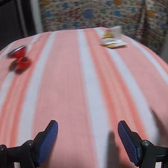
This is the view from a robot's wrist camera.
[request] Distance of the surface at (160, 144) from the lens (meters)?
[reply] Its depth is about 0.114 meters.
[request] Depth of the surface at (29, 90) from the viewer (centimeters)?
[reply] Looks like 19.7 centimeters.
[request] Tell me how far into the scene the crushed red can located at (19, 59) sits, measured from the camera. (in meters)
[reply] Close to 0.220 meters.
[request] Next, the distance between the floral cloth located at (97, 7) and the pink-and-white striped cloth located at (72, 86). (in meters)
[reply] Best guess: 0.868 meters.
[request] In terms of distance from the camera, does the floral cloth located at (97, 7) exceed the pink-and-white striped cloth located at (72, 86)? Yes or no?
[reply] Yes
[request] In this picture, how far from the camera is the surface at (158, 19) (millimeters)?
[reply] 593 millimeters from the camera.
